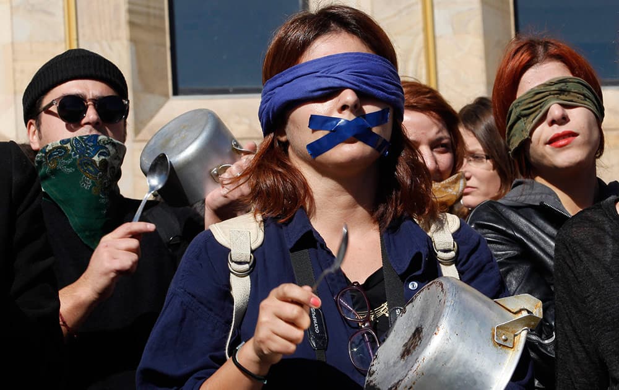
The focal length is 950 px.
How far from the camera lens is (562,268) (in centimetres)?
252

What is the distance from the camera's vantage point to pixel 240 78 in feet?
20.1

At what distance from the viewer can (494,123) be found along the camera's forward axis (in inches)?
163

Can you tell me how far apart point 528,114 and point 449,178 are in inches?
24.9

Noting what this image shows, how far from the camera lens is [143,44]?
5.86 meters

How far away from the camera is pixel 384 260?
99.5 inches

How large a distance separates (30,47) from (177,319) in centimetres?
370

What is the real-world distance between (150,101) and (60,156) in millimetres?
2417

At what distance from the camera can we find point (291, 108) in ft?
8.66

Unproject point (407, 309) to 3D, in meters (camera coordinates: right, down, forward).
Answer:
(0.23, 0.27, 2.26)

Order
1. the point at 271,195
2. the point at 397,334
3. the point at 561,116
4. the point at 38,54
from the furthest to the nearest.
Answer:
the point at 38,54 > the point at 561,116 > the point at 271,195 > the point at 397,334

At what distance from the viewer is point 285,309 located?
2.02 meters

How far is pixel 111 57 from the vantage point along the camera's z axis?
5707 millimetres

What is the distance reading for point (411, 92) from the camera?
152 inches

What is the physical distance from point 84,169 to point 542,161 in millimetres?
1658

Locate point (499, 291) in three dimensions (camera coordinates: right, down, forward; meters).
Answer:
(0.51, 0.26, 2.58)

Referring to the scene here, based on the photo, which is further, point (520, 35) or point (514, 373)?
point (520, 35)

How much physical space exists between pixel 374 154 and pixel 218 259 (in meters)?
0.50

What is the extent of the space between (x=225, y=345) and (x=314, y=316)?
0.24 metres

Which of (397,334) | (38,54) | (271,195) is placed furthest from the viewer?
(38,54)

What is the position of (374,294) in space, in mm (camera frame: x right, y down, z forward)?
(168, 260, 2475)

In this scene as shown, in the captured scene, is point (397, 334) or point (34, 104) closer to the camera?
point (397, 334)

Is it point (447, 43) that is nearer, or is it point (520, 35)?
point (520, 35)
